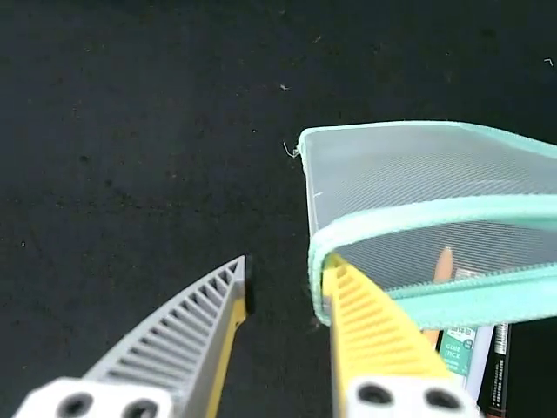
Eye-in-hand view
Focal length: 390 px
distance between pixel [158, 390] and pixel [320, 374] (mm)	224
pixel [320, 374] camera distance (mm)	272
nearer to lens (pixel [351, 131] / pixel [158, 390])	pixel [158, 390]
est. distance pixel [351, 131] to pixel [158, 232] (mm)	158
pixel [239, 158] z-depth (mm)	295
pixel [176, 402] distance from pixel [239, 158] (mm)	234
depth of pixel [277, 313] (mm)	278
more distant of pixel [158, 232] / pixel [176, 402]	pixel [158, 232]
